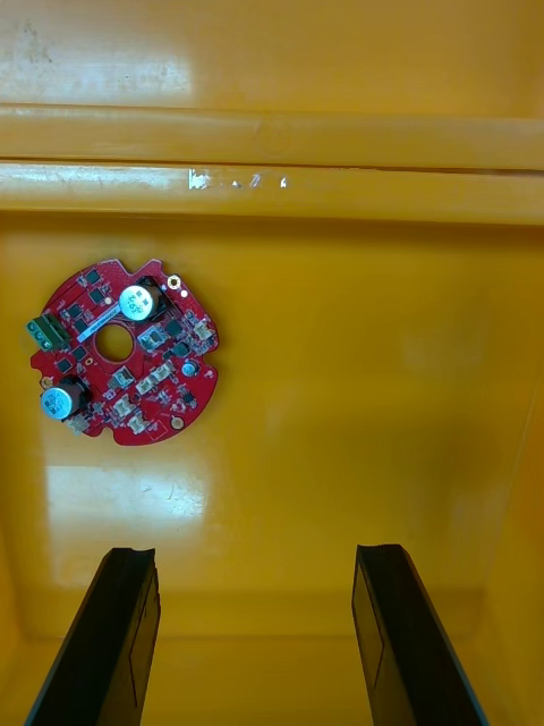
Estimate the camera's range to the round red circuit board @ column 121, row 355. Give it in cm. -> The distance between the lens and the round red circuit board @ column 121, row 355 is 21.8 centimetres.
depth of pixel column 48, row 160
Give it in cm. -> The range from the camera to pixel column 48, row 160 is 13.8 centimetres.
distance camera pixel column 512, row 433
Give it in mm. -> Seen from the camera, pixel column 512, row 433 lies at a depth of 245 millimetres.
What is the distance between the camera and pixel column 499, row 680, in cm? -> Pixel column 499, row 680 sits 26.9 centimetres from the camera.
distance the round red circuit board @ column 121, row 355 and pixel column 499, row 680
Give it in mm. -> Pixel column 499, row 680 lies at a distance from the round red circuit board @ column 121, row 355 of about 296 millimetres.
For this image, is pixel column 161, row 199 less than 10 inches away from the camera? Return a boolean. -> true
